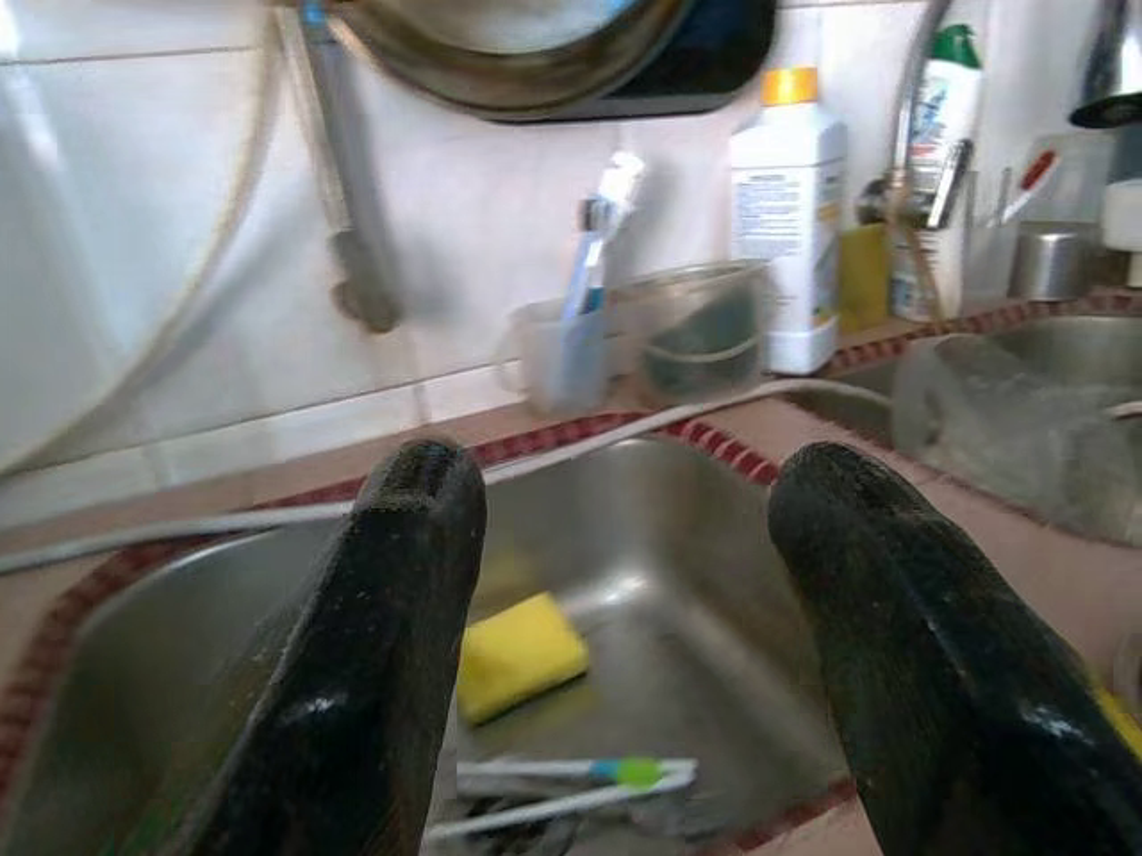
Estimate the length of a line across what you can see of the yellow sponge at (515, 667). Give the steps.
True size ~ 6.8 cm
Edge pixels: (490, 615), (531, 699)
Size in pixels = sqrt((531 - 490)**2 + (699 - 615)**2) = 93 px
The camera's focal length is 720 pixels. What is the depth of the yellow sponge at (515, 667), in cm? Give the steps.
Depth = focal length * true size / size in pixels = 720 * 6.8 / 93 = 52.6 cm
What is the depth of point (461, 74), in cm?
45.0
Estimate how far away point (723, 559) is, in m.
0.492
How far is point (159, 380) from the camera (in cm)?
48.1
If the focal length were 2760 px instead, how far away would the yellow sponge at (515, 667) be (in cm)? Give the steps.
Depth = focal length * true size / size in pixels = 2760 * 6.8 / 93 = 201.8 cm
